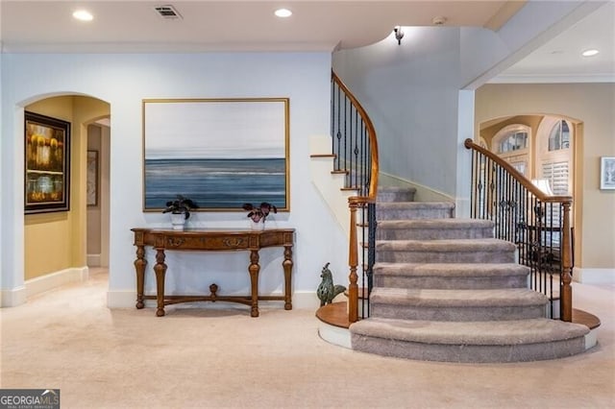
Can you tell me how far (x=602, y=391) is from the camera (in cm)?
265

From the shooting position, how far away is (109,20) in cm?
395

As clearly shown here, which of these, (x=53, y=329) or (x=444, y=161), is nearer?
(x=53, y=329)

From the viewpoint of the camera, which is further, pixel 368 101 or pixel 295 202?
pixel 368 101

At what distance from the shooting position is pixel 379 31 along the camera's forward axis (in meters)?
4.24

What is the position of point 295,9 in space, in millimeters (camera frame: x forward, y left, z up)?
(3701, 102, 1653)

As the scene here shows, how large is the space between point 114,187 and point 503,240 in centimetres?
398

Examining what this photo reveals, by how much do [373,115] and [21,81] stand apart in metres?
4.15

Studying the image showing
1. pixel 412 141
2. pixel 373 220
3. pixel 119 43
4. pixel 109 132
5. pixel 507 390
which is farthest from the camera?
pixel 109 132

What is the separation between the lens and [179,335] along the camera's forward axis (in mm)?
3674

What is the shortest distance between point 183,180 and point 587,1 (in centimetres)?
374

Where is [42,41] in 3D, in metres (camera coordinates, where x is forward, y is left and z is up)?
(4.45, 2.69, 1.65)

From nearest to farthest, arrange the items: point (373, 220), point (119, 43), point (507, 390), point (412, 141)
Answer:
point (507, 390), point (373, 220), point (119, 43), point (412, 141)

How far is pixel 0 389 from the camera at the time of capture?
104 inches

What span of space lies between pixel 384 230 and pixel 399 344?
4.46 feet

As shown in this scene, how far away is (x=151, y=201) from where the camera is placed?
4.62m

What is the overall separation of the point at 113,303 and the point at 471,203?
406 centimetres

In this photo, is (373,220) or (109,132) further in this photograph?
(109,132)

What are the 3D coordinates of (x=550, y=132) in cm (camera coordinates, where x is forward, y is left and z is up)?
(764, -423, 125)

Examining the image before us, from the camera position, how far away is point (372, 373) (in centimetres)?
288

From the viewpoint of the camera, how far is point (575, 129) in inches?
249

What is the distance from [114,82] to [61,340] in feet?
8.62

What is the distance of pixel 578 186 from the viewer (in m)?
6.21
